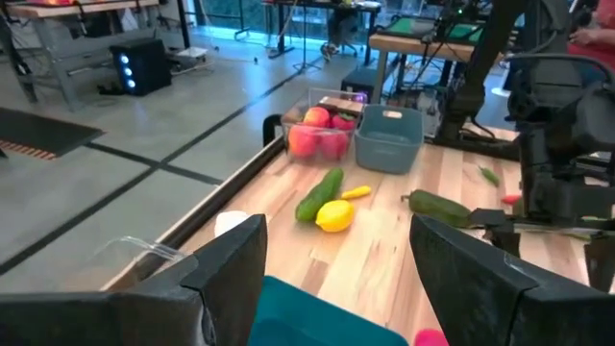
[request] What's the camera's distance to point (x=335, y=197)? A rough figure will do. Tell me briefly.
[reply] Seen from the camera, point (x=335, y=197) lies at a depth of 60 cm.
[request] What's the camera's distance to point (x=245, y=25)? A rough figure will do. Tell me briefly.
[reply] Seen from the camera, point (x=245, y=25) lies at a depth of 518 cm.
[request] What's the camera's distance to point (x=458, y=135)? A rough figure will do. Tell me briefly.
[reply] Seen from the camera, point (x=458, y=135) lies at a depth of 79 cm.
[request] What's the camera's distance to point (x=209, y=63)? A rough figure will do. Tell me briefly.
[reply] Seen from the camera, point (x=209, y=63) lies at a depth of 423 cm.
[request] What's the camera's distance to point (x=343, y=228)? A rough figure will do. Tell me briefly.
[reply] Seen from the camera, point (x=343, y=228) lies at a depth of 52 cm.
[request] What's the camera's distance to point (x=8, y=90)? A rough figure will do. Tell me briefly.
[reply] Seen from the camera, point (x=8, y=90) lies at a depth of 318 cm.
